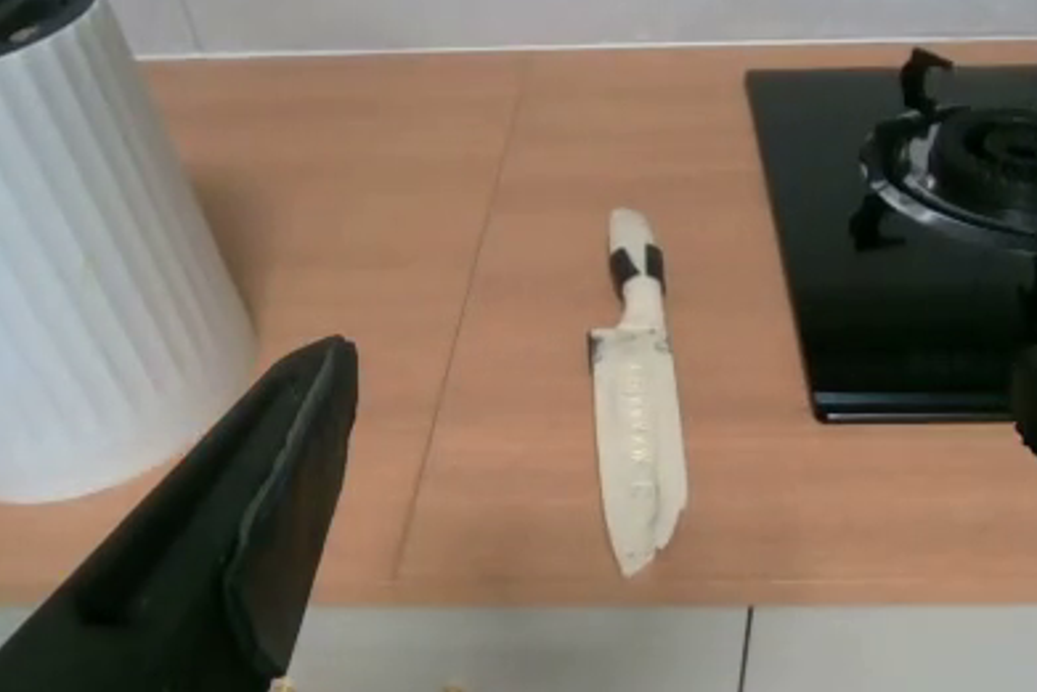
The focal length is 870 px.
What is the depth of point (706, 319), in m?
0.50
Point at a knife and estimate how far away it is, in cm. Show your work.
Position in the image: (640, 433)
Edge pixels: (596, 395), (675, 386)
Size in pixels = sqrt((675 - 596)^2 + (395 - 386)^2) = 80 px
Real size ≈ 4.0 cm
Depth = focal length * real size / size in pixels = 870 * 4.0 / 80 = 43.5 cm
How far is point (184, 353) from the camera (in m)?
0.40
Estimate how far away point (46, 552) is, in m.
0.38
